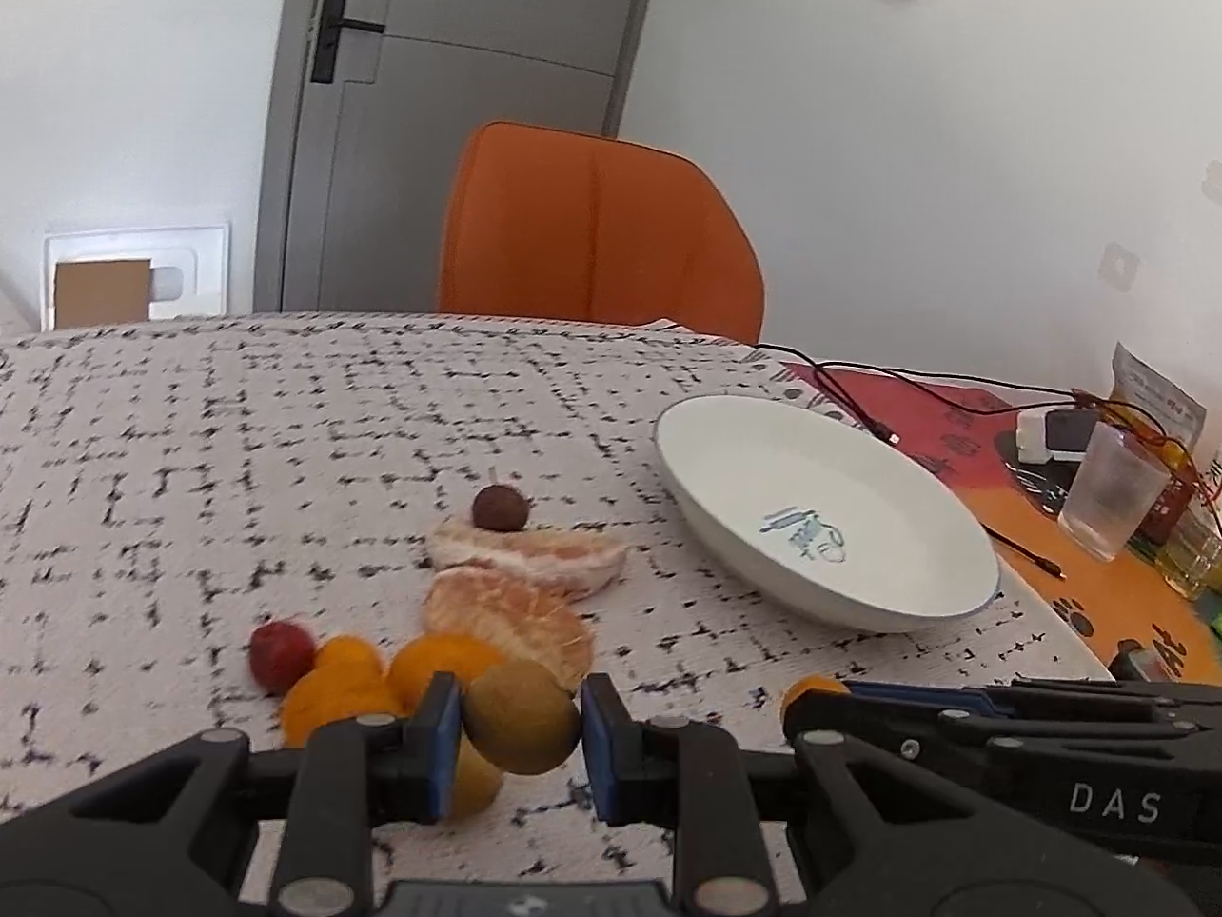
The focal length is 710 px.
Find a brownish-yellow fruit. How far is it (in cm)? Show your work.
Location: (519, 713)
Edge pixels: (480, 752), (559, 686)
Size in the image = √((559 − 480)² + (752 − 686)²) = 103 px
Actual size ≈ 2.2 cm
Distance from the camera = focal length × actual size ÷ size in the image = 710 × 2.2 ÷ 103 = 15.2 cm
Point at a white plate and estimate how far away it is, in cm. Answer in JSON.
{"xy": [815, 511], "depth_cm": 39.6}
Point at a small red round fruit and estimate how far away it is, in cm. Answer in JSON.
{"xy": [281, 653], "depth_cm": 22.1}
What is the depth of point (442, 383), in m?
0.443
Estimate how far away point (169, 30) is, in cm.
113.9
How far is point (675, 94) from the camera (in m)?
1.439
